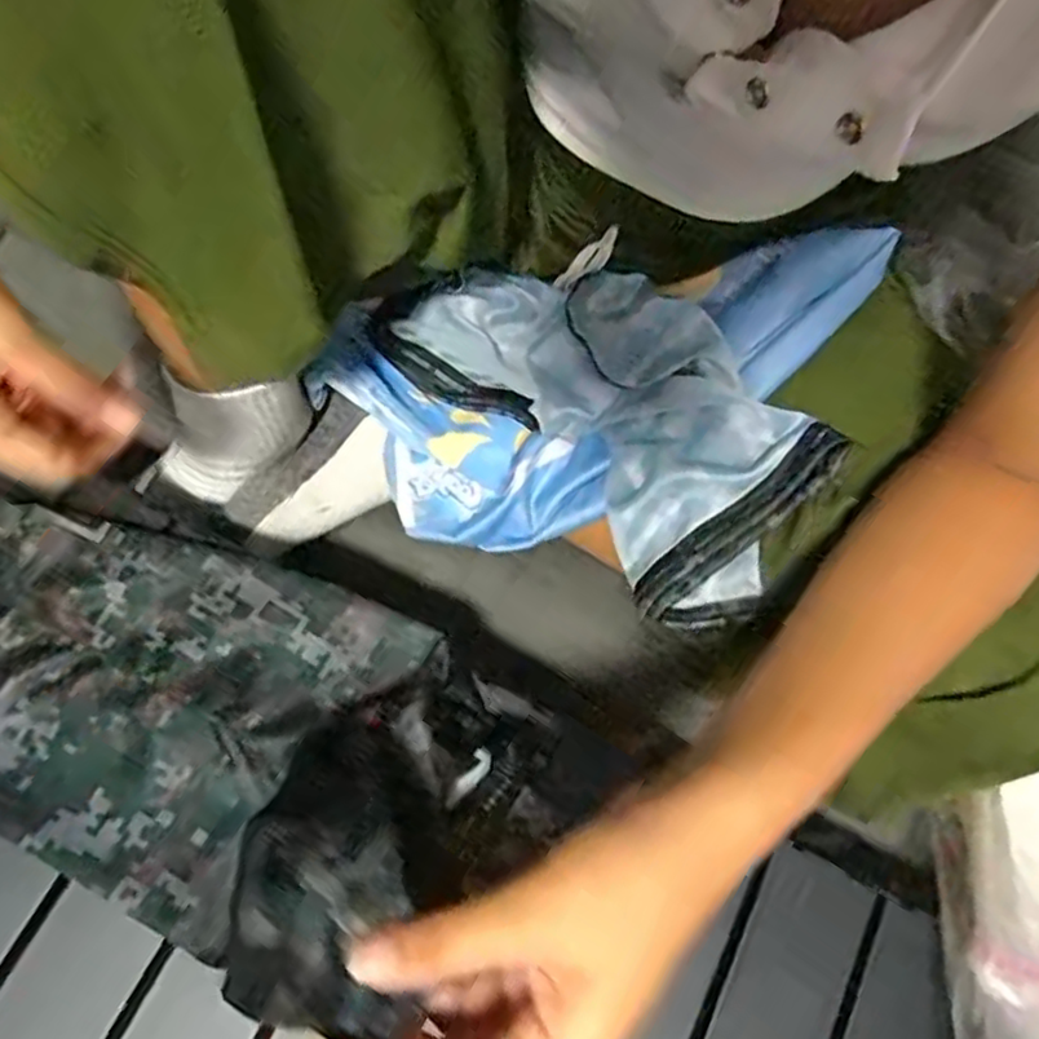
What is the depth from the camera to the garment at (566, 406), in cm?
45.5
